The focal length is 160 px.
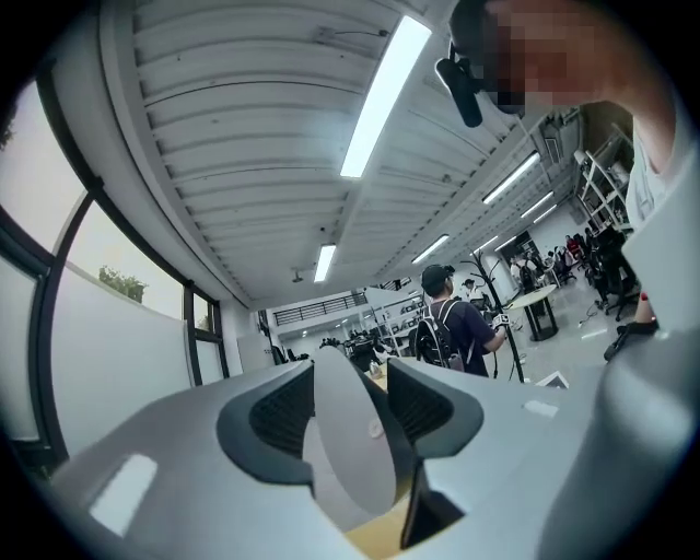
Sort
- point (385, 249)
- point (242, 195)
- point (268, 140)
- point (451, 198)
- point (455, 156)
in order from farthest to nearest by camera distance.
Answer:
point (385, 249)
point (451, 198)
point (455, 156)
point (242, 195)
point (268, 140)

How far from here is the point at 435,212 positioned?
9.236ft

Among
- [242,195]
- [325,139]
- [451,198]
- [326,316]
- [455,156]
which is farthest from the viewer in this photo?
[326,316]

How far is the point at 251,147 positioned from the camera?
99.6 centimetres

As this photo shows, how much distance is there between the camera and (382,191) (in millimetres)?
1985

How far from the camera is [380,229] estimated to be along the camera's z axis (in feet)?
9.243

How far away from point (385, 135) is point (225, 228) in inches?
76.41

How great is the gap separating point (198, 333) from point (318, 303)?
131.52 inches

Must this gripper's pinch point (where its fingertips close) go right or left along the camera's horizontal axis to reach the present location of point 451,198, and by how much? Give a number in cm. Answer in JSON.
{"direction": "right", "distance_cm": 179.9}

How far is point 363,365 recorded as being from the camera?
2.465m

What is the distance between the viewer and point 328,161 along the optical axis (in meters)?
1.371

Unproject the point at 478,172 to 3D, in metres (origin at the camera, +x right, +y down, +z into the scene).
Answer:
(2.029, -1.683, 1.932)

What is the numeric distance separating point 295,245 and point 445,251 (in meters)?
4.167

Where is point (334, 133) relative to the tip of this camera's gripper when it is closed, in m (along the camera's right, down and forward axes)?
(-0.135, -1.285, 1.021)

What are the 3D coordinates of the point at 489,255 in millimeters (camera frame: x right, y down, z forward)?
(4400, -751, 4259)

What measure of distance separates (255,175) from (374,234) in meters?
2.140

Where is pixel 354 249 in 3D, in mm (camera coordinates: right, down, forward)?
(113, -582, 3232)

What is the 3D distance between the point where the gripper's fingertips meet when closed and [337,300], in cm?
491.5

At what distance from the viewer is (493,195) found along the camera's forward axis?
6.709 feet

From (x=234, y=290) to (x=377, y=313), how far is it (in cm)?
339.0

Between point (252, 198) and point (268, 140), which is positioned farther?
point (252, 198)

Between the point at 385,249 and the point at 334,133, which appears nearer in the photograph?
the point at 334,133

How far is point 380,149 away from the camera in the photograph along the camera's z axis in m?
1.277

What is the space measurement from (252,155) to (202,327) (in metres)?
2.454

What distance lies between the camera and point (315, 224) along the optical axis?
2182 millimetres

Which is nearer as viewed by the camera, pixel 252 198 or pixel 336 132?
pixel 336 132

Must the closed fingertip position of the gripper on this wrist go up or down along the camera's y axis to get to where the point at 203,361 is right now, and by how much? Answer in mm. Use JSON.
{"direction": "down", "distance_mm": 1055}
